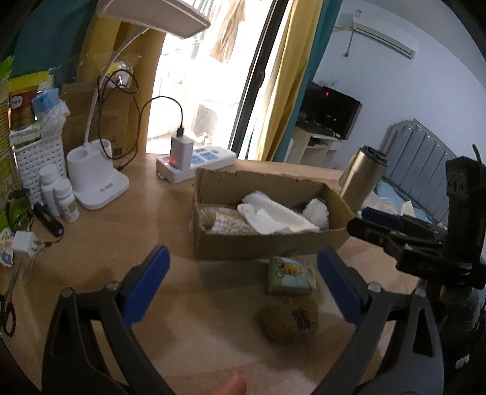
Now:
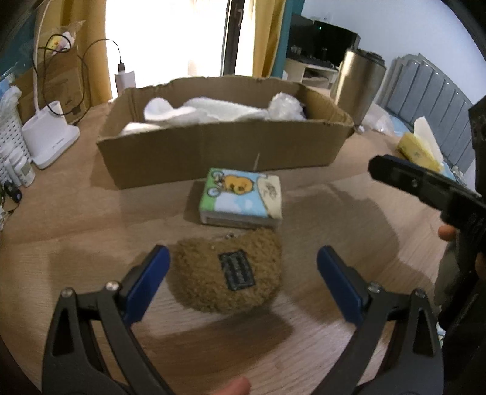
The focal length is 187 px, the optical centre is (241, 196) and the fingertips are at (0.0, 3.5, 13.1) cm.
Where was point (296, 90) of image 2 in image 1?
[320, 188]
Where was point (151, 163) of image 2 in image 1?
[236, 251]
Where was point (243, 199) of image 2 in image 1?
[297, 278]
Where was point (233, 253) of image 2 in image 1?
[298, 310]
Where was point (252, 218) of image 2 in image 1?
[300, 290]
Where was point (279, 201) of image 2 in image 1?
[315, 279]
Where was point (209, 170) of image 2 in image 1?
[273, 257]
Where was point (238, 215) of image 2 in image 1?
[294, 288]
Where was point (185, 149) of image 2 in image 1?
[264, 245]
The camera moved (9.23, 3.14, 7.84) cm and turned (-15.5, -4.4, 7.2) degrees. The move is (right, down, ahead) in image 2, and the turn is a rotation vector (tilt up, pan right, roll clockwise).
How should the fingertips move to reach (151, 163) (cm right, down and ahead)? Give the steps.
Same point in image 1: (236, 251)
Lens distortion: too large to triangulate
Estimated depth ≈ 14.4 cm
Right of the camera ≈ -7.6 cm
Down from the camera ≈ -2.8 cm
Offset = (right, down, depth) − fingertips = (-7.6, -2.8, 14.4) − (0.0, 3.5, 13.1) = (-7.6, -6.3, 1.3) cm
Between the fingers? no
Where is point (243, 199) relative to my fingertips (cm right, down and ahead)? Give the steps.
Same point in image 1: (297, 278)
Lens distortion: too large to triangulate
Estimated depth ≈ 14.2 cm
Right of the camera = (x − centre x) × depth / focal length = (243 − 241) × 14.2 / 187 = 0.2 cm
Down from the camera = (y − centre y) × depth / focal length = (199 − 196) × 14.2 / 187 = 0.2 cm
Offset = (right, down, depth) − fingertips = (0.2, 0.2, 14.2) − (0.0, 3.5, 13.1) = (0.2, -3.3, 1.1) cm
Between the fingers? no
